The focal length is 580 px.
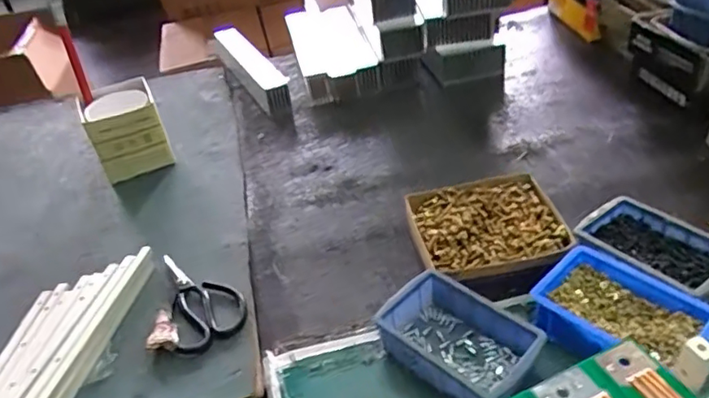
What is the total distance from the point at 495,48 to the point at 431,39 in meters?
0.125

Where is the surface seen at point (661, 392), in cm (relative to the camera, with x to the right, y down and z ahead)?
(15.8, 10.0, 29.8)

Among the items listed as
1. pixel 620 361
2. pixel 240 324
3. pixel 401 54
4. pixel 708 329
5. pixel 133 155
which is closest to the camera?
pixel 620 361

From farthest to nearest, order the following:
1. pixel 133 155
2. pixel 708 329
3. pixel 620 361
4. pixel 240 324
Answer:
pixel 133 155
pixel 240 324
pixel 708 329
pixel 620 361

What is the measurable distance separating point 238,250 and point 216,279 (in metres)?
0.054

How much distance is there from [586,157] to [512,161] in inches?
4.34

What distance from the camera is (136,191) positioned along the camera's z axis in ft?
2.988

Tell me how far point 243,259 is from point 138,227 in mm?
169

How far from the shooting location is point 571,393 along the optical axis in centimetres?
30.3

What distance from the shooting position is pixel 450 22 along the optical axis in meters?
1.003

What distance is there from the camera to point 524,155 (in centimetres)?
86.5

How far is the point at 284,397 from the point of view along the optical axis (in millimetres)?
581

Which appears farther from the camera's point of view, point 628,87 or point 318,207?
point 628,87

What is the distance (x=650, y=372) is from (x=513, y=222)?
0.387 meters

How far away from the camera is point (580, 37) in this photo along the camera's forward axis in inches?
45.21

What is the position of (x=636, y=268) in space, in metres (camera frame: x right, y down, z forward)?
(0.297, 0.073, 0.609)

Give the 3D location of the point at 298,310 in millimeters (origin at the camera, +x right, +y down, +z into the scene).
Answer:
(-64, 128, 661)

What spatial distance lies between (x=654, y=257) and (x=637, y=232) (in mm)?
37

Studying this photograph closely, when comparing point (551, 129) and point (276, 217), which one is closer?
point (276, 217)

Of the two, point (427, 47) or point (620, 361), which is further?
point (427, 47)

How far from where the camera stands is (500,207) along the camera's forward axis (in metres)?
0.711

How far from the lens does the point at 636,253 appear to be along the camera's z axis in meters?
0.635

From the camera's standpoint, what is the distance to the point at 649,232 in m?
0.657
